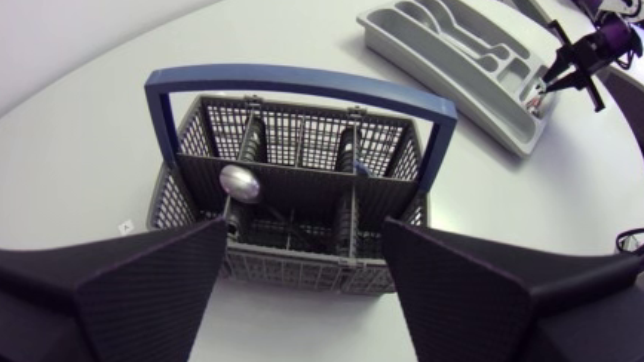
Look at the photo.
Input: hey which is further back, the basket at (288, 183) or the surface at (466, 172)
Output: The surface at (466, 172)
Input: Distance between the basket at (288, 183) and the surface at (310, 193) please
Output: 2.4 cm
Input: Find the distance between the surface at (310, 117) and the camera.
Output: 32.5 cm
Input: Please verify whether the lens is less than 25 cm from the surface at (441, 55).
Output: No
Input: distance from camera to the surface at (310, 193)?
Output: 30.3 cm
